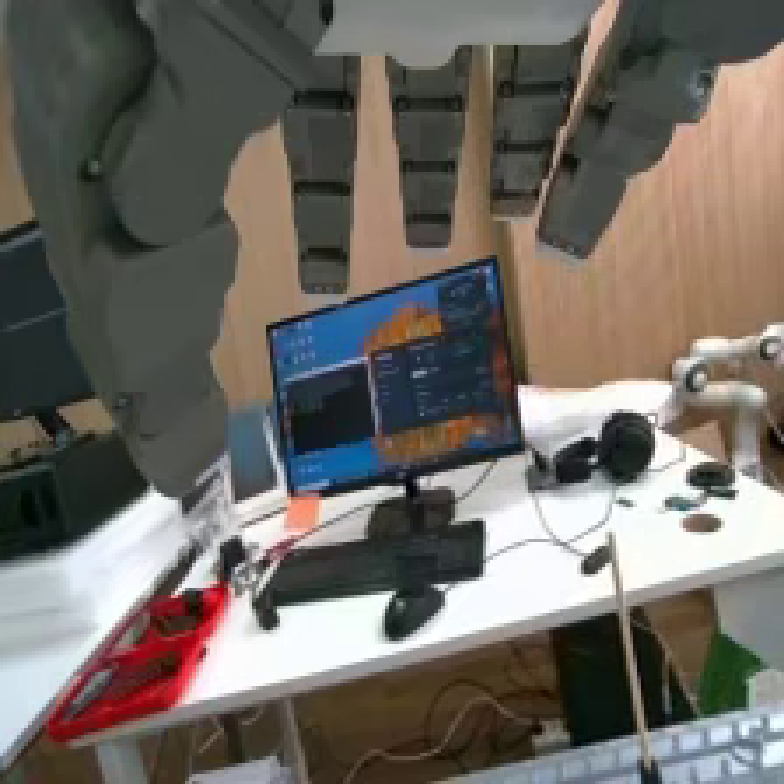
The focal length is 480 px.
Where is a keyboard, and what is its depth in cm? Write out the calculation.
Location: (453, 554)
Edges: (269, 584), (483, 549)
Size in pixels = √((483 − 269)² + (584 − 549)²) = 217 px
Physical size ≈ 42.8 cm
Depth = focal length × physical size ÷ size in pixels = 480 × 42.8 ÷ 217 = 94.7 cm
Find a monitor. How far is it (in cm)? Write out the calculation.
Location: (400, 386)
Edges: (277, 397), (509, 361)
Size in pixels = √((509 − 277)² + (397 − 361)²) = 235 px
Physical size ≈ 52.9 cm
Depth = focal length × physical size ÷ size in pixels = 480 × 52.9 ÷ 235 = 108.1 cm
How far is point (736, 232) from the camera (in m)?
2.468
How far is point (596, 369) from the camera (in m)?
2.507
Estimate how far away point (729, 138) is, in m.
2.407
